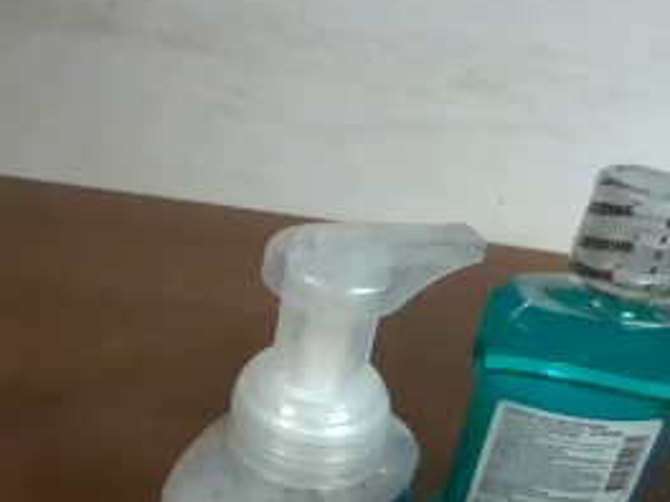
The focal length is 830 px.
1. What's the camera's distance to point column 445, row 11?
56.3 centimetres
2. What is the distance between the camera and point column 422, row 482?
37.5 centimetres
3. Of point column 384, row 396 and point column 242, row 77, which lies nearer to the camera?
Point column 384, row 396
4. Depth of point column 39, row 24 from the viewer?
57.0 centimetres
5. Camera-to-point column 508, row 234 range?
63.3 centimetres
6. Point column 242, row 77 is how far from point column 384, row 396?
41.2 centimetres
